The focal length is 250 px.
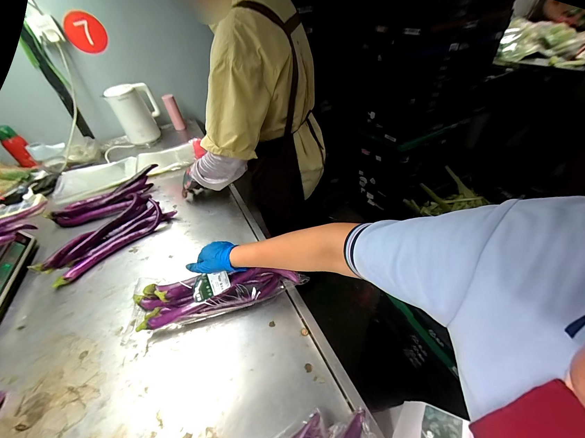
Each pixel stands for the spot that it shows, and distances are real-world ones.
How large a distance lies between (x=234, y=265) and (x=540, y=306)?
42.2 centimetres

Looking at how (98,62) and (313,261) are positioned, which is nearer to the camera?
(313,261)

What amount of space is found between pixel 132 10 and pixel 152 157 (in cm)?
60.3

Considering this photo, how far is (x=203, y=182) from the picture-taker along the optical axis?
72.6 cm

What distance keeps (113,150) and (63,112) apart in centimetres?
24.7

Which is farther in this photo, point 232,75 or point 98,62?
point 98,62

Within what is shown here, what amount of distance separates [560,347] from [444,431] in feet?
0.609

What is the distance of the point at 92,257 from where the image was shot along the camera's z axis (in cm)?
69.8

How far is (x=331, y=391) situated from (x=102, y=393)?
0.433 meters

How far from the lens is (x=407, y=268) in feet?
0.898

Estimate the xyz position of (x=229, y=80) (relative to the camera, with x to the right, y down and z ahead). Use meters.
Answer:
(-0.142, -0.311, 0.558)

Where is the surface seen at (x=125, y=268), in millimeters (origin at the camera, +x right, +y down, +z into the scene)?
(-470, 139, 697)

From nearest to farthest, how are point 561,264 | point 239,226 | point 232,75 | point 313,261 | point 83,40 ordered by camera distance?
1. point 561,264
2. point 313,261
3. point 232,75
4. point 239,226
5. point 83,40

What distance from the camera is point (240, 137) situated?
1.928 feet

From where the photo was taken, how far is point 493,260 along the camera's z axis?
202 millimetres

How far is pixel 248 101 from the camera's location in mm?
583

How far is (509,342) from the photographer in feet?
0.648

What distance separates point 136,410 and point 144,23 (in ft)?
4.640

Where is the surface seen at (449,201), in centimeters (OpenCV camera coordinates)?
(93.1, -10.6, 147.6)

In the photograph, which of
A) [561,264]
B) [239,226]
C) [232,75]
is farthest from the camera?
[239,226]

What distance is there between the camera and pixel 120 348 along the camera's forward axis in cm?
53.2

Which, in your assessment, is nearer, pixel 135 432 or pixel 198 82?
pixel 135 432

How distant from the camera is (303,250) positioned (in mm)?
399
